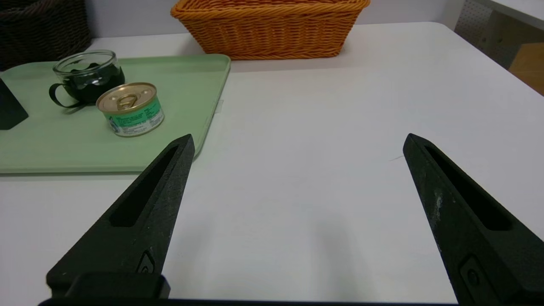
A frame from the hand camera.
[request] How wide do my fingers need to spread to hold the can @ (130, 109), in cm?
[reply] 5.8 cm
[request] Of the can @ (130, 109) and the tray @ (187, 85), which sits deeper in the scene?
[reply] The tray
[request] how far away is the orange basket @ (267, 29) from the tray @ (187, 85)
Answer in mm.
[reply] 144 mm
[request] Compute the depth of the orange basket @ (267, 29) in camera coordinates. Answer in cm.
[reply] 40.9 cm
